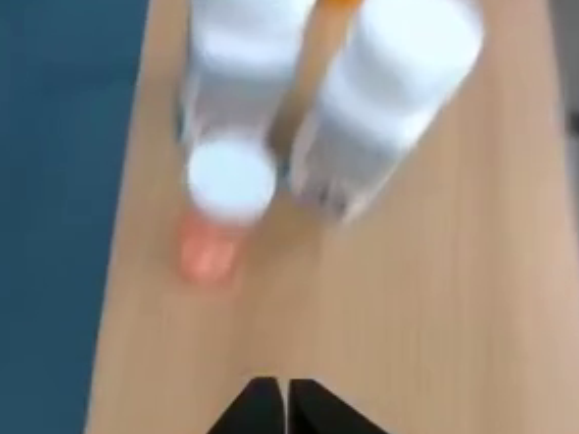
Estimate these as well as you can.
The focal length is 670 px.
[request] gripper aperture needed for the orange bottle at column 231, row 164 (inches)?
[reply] Approx. 0.8 in.
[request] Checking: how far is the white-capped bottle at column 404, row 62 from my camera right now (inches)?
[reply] Approx. 7.9 in.
